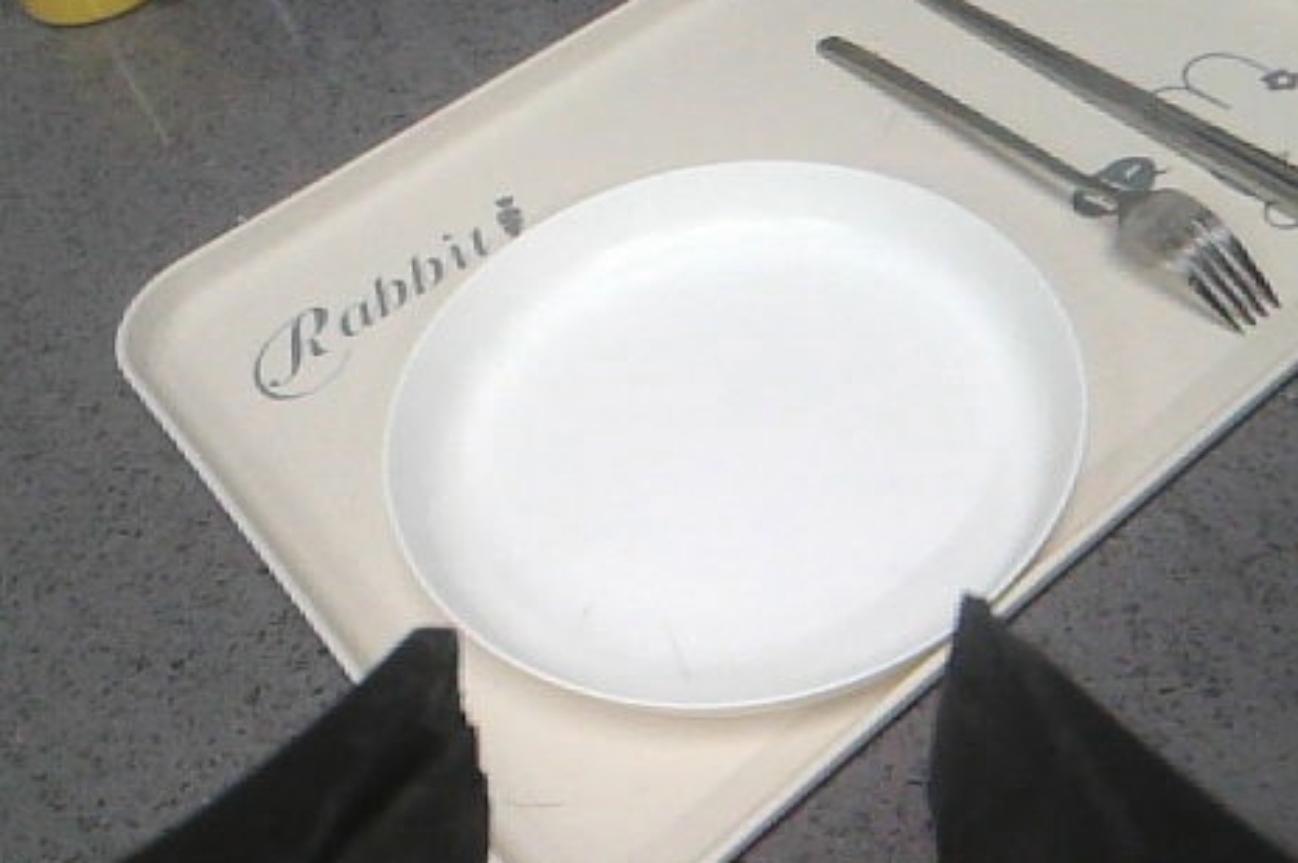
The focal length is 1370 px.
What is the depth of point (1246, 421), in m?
0.359
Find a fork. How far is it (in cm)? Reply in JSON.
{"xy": [1170, 228], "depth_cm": 38.2}
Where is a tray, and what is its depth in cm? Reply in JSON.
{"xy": [264, 346], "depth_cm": 42.3}
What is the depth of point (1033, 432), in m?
0.354
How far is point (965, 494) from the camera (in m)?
0.349
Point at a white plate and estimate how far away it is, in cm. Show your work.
Location: (752, 410)
Edge pixels: (388, 437), (1083, 437)
Size in the image = 1083 - 388 = 695 px
Physical size: about 18.2 cm
Distance from the camera = focal length * physical size / size in the image = 1370 * 18.2 / 695 = 35.9 cm
